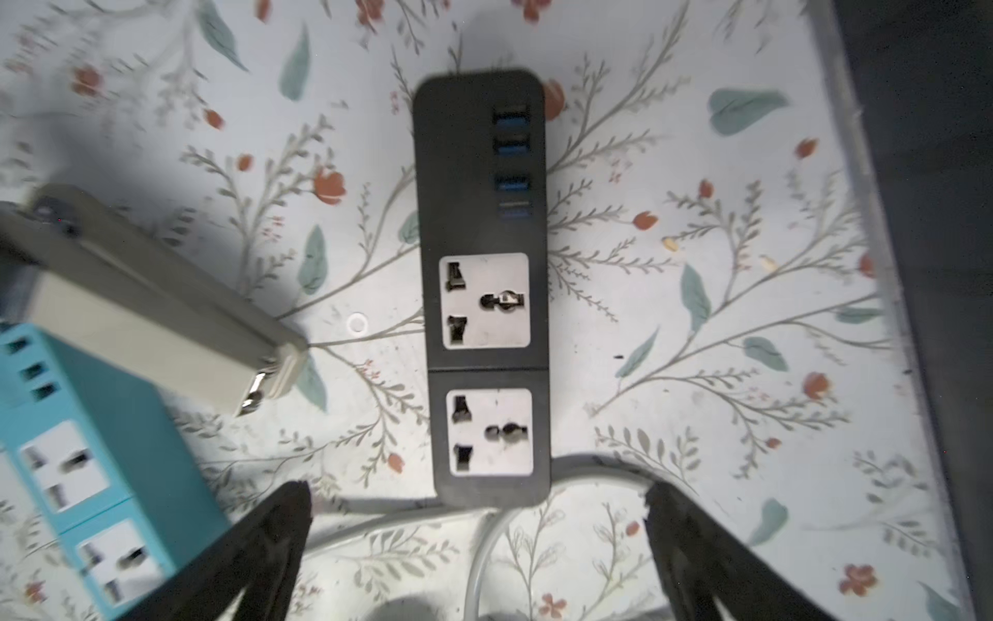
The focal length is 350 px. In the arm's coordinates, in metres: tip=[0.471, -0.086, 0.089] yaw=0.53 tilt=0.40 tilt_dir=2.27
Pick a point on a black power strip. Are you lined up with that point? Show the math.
Black power strip: at (484, 290)
Going straight down, the gripper lands at: (491, 431)
Gap right in the image ≈ -0.003 m
Gap up in the image ≈ 0.054 m
Image right, in the arm's axes = (cos(yaw), sin(yaw)) = (cos(0.53), sin(0.53)) = (0.863, 0.506)
Image up, in the arm's axes = (-sin(yaw), cos(yaw)) = (-0.506, 0.863)
Move = gap right × image right + gap up × image up = -0.003 × (0.863, 0.506) + 0.054 × (-0.506, 0.863) = (-0.030, 0.045) m
Target = tip + move = (0.471, -0.086) + (-0.030, 0.045) = (0.441, -0.041) m
Length of the move = √((-0.030)² + 0.045²) = 0.054 m
Lined up (within 0.02 m)? 0.054 ≥ 0.02, so no
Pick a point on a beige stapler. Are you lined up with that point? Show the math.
Beige stapler: at (151, 300)
Going straight down, the gripper lands at: (491, 431)
Gap right in the image ≈ -0.138 m
Gap up in the image ≈ 0.049 m
Image right, in the arm's axes = (cos(yaw), sin(yaw)) = (cos(0.53), sin(0.53)) = (0.863, 0.506)
Image up, in the arm's axes = (-sin(yaw), cos(yaw)) = (-0.506, 0.863)
Move = gap right × image right + gap up × image up = -0.138 × (0.863, 0.506) + 0.049 × (-0.506, 0.863) = (-0.144, -0.028) m
Target = tip + move = (0.471, -0.086) + (-0.144, -0.028) = (0.327, -0.114) m
Length of the move = √((-0.144)² + (-0.028)²) = 0.147 m
Lined up (within 0.02 m)? 0.147 ≥ 0.02, so no
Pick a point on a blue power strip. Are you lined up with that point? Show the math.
Blue power strip: at (90, 442)
Going straight down, the gripper lands at: (491, 431)
Gap right in the image ≈ -0.180 m
Gap up in the image ≈ -0.012 m
Image right, in the arm's axes = (cos(yaw), sin(yaw)) = (cos(0.53), sin(0.53)) = (0.863, 0.506)
Image up, in the arm's axes = (-sin(yaw), cos(yaw)) = (-0.506, 0.863)
Move = gap right × image right + gap up × image up = -0.180 × (0.863, 0.506) + (-0.012) × (-0.506, 0.863) = (-0.149, -0.101) m
Target = tip + move = (0.471, -0.086) + (-0.149, -0.101) = (0.322, -0.187) m
Length of the move = √((-0.149)² + (-0.101)²) = 0.180 m
Lined up (within 0.02 m)? 0.180 ≥ 0.02, so no
